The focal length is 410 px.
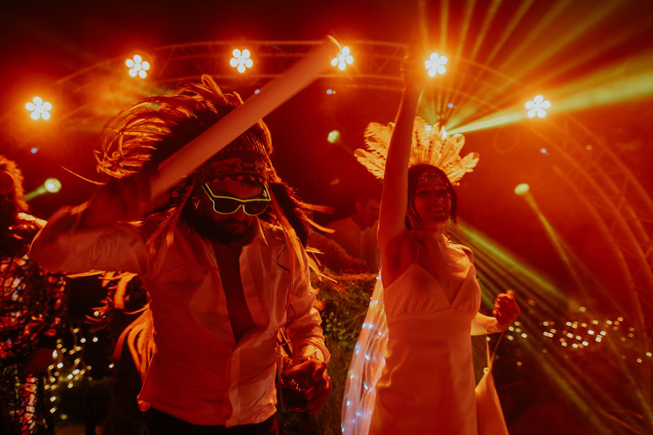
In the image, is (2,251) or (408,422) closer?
(408,422)

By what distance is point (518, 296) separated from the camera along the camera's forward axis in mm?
8542

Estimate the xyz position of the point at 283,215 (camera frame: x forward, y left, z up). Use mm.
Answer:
(2183, 234, 14)

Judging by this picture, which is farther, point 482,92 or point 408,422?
point 482,92

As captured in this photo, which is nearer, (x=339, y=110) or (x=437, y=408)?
(x=437, y=408)

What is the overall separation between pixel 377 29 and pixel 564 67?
4053 millimetres

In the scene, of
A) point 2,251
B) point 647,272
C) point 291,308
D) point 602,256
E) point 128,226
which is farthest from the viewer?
point 602,256

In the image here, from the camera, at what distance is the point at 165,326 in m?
1.70

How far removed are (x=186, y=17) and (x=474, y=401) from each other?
29.3 ft

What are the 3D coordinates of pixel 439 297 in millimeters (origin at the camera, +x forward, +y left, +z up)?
(2358, -629, -451)

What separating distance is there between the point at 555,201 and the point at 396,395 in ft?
30.6

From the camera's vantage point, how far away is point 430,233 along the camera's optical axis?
2650 millimetres

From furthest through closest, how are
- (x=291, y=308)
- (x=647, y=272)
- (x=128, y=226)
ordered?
1. (x=647, y=272)
2. (x=291, y=308)
3. (x=128, y=226)

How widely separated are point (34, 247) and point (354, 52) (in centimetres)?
738

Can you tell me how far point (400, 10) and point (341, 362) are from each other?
757cm

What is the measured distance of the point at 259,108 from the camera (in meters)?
1.30

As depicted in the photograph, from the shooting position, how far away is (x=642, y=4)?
896 cm

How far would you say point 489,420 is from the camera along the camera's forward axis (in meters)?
2.49

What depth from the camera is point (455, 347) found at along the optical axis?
237 cm

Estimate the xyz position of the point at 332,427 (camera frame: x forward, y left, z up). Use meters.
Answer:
(3.82, -0.05, -1.94)

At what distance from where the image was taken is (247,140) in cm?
188

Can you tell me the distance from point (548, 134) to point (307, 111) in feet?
15.5

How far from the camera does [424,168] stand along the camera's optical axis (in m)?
2.78
